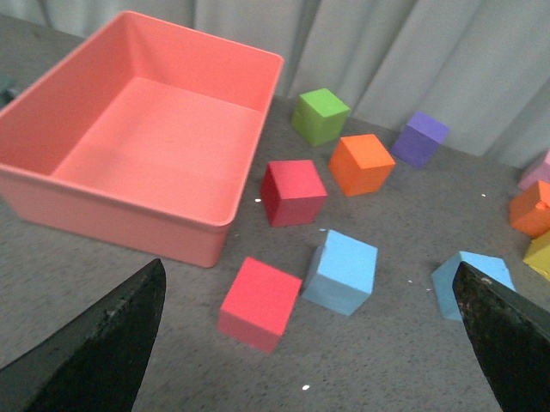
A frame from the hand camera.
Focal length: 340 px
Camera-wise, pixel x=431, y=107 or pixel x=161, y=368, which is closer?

Pixel x=161, y=368 is closer.

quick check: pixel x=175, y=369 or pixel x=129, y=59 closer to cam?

Pixel x=175, y=369 is the nearer one.

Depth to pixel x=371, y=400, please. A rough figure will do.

Looks like 0.34 m.

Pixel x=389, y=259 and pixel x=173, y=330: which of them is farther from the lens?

pixel x=389, y=259

